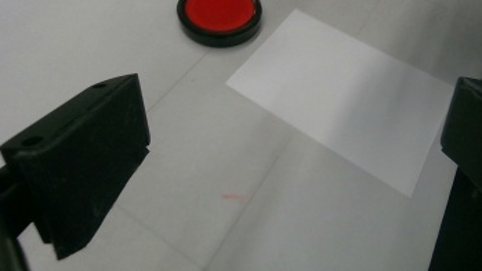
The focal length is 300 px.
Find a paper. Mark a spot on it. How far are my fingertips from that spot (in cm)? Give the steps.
Where the fingertips would meet: pixel (288, 100), depth: about 10.8 cm
Paper: pixel (359, 100), depth: about 22.7 cm
Ahead = object depth - fingertip depth = 22.7 - 10.8 = 11.9 cm
Right of the fingertips: about 5.9 cm
Down from the fingertips: about -0.5 cm
Total distance = sqrt(ahead^2 + right^2 + down^2) = sqrt(11.9^2 + 5.9^2 + (-0.5)^2) = 13.3 cm
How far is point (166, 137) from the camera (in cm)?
19.8
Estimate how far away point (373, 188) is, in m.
0.193
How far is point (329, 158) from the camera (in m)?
0.201
